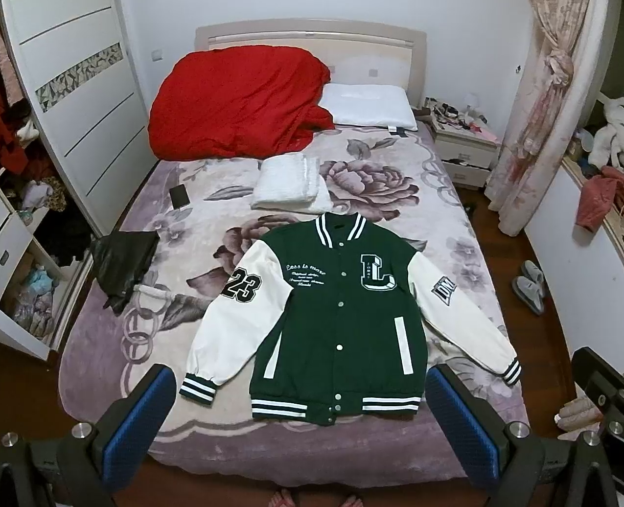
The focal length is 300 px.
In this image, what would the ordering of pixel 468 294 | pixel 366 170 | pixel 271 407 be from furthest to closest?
pixel 366 170 → pixel 468 294 → pixel 271 407

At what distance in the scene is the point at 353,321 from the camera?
82.0 cm

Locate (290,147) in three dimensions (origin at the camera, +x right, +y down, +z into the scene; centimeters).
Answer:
(-10.0, -51.4, 138.4)

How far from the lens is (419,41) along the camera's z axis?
146.5 cm

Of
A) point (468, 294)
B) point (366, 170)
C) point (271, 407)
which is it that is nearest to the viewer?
point (271, 407)

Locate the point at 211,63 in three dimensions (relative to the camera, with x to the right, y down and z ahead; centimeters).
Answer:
(-53.7, -105.5, 134.7)

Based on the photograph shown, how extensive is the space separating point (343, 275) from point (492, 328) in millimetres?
528

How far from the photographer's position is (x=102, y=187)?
1485 mm

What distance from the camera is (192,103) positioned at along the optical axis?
1276 mm

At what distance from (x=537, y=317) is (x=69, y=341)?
2.23 m

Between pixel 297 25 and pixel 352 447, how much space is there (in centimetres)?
204.5

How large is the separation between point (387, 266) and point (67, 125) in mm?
1717

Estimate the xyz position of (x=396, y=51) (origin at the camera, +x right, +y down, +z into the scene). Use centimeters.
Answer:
(54.0, -128.3, 153.4)

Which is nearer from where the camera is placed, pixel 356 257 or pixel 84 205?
pixel 356 257

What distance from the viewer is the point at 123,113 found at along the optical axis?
5.084 feet

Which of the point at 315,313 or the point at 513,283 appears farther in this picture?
the point at 513,283

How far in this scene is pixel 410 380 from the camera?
70.1cm

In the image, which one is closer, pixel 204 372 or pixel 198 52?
pixel 204 372

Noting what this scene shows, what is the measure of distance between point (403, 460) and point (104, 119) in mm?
2171

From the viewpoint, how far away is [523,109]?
135.4 centimetres

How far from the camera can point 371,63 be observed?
162.1 centimetres

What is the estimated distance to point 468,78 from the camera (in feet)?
5.35

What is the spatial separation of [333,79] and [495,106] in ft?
4.04
